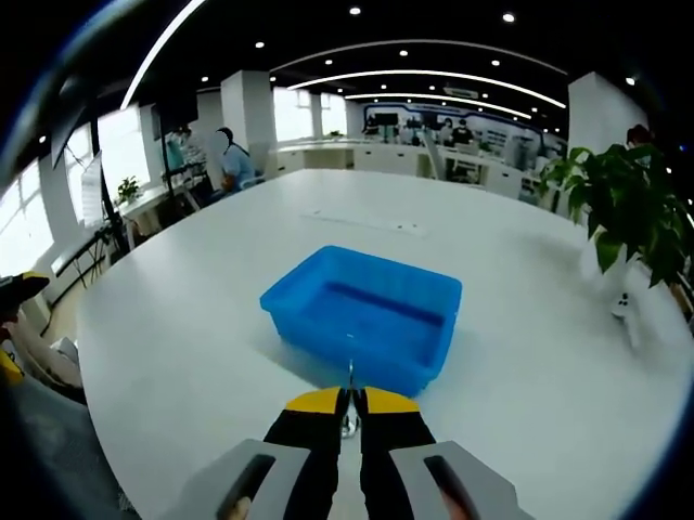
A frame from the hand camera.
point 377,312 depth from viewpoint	26.0 cm.
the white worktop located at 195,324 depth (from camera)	24.7 cm.
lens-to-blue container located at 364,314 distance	25.9 cm.
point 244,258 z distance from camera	37.5 cm.
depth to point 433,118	400.5 cm.
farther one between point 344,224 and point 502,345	Point 344,224.
